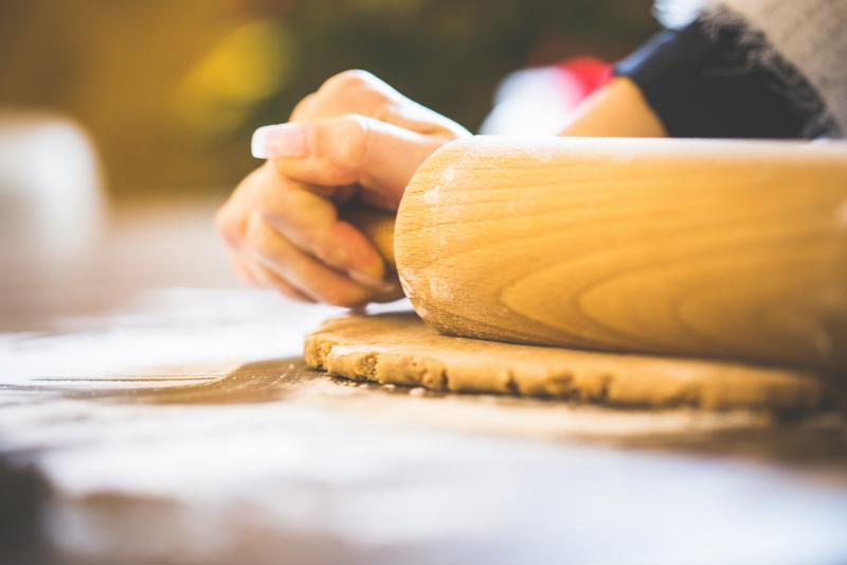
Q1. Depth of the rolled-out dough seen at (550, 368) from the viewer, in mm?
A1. 437 mm

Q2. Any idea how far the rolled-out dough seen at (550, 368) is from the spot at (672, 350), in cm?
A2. 4.0 cm

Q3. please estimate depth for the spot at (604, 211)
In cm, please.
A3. 44.1 cm

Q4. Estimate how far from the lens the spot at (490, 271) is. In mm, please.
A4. 466 mm

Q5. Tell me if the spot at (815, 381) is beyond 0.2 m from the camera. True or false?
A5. True

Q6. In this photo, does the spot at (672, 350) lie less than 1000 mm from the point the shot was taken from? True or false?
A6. True

